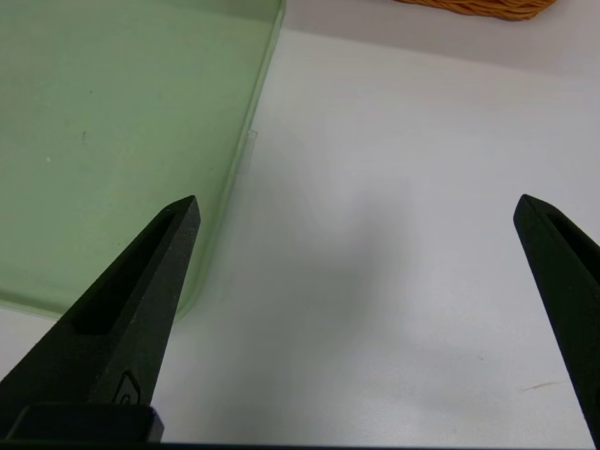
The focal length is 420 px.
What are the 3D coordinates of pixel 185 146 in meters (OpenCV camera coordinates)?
(-0.073, -0.050, 0.270)

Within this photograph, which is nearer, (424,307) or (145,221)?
(424,307)

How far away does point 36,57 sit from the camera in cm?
29.5

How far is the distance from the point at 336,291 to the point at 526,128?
0.165 m

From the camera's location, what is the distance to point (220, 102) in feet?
0.912

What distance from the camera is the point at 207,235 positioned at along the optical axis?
0.252m

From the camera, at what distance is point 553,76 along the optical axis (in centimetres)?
27.4

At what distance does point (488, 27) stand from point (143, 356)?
31.3 cm

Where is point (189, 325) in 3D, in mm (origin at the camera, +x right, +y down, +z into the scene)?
(-63, 57, 239)

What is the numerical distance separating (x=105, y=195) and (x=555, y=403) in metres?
0.288

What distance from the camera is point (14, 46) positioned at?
298 millimetres

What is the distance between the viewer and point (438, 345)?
8.99 inches

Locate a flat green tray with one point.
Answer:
(36, 122)

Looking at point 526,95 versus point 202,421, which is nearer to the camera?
point 202,421

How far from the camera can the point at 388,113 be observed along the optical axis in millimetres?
272

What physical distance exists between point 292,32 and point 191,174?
0.126m

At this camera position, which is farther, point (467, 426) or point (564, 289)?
point (467, 426)

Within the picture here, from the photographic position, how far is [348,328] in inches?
9.21
